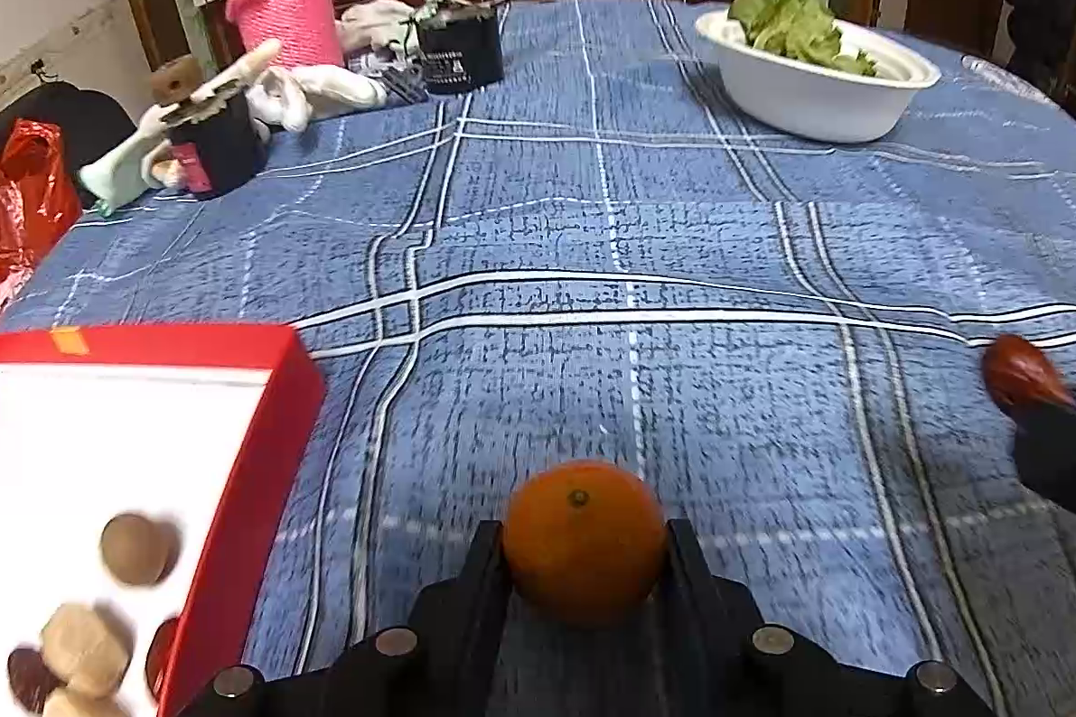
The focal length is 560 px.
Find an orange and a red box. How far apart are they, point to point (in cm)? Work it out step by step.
Orange: at (584, 541), depth: about 10.2 cm
Red box: at (276, 381), depth: about 13.9 cm
Offset in the image plane: about 9.1 cm
Depth offset = 13.9 - 10.2 = 3.7 cm
Distance = sqrt(offset in the image plane^2 + depth offset^2) = sqrt(9.1^2 + 3.7^2) = 9.8 cm
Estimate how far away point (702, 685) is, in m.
0.073
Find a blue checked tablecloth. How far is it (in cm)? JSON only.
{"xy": [701, 232], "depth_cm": 20.8}
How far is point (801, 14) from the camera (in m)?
0.252
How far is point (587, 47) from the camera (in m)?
0.368
